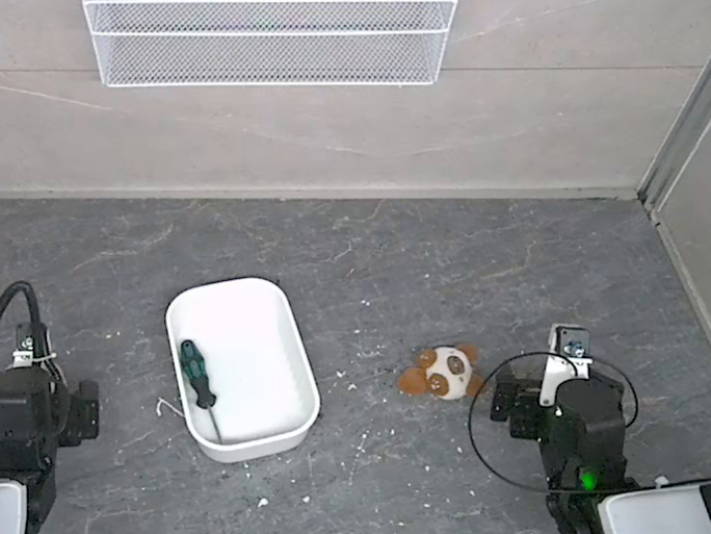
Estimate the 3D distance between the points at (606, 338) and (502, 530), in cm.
33.9
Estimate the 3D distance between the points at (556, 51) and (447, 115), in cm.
17.4
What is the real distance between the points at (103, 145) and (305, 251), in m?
0.356
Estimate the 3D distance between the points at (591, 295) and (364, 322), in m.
0.342
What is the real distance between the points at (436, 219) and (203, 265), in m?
0.377
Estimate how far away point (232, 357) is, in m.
1.034
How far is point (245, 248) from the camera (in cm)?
116.6
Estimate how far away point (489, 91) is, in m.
1.121
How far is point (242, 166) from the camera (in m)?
1.223
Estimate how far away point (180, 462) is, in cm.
94.1
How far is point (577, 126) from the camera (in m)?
1.175
